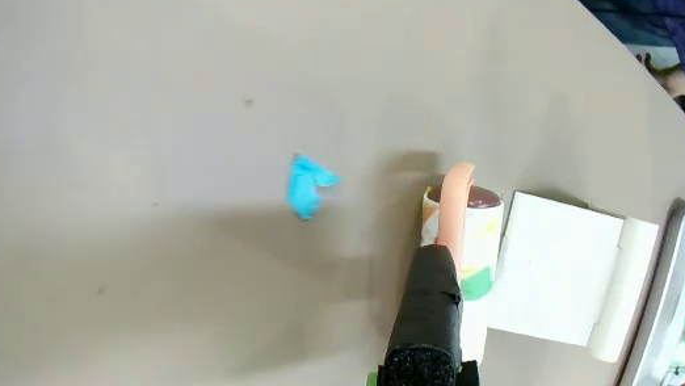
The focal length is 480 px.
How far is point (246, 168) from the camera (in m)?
0.196
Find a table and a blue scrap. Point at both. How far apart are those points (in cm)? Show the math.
Table: at (120, 122), depth ≈ 15.6 cm
Blue scrap: at (307, 184), depth ≈ 21.8 cm
Offset in the image plane ≈ 6.6 cm
Depth offset = 21.8 - 15.6 = 6.2 cm
Total distance = √(offset in the image plane² + depth offset²) = √(6.6² + 6.2²) = 9.1 cm
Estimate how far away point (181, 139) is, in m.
0.174
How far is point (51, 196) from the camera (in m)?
0.146
